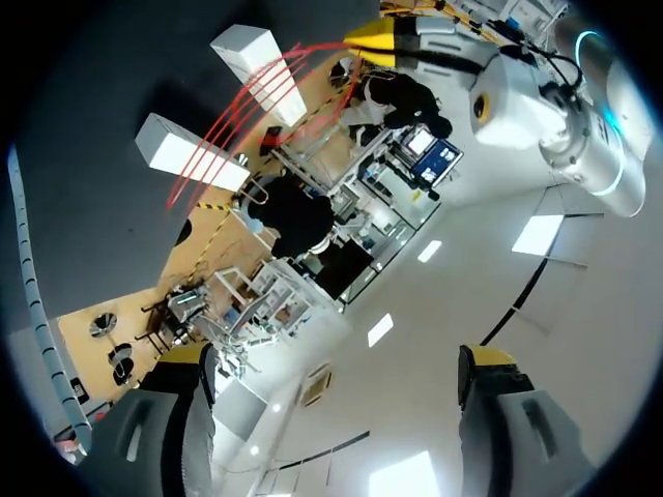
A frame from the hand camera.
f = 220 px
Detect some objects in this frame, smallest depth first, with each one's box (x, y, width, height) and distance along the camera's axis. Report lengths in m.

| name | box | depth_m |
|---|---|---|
| computer monitor | [411, 139, 52, 48] | 2.152 |
| computer monitor | [406, 127, 30, 30] | 2.174 |
| computer monitor | [314, 240, 59, 60] | 2.306 |

